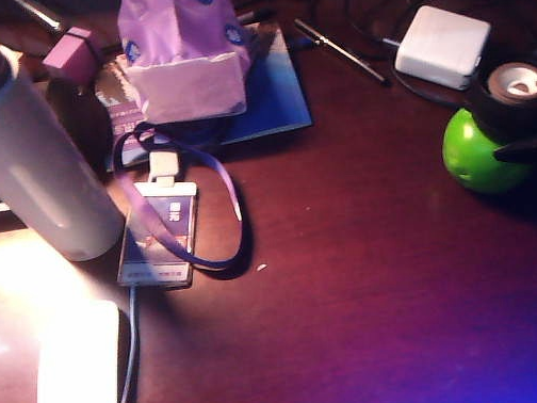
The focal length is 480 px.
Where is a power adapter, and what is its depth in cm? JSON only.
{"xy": [441, 45], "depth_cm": 49.4}
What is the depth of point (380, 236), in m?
0.43
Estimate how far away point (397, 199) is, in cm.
44.6
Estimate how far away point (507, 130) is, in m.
0.36
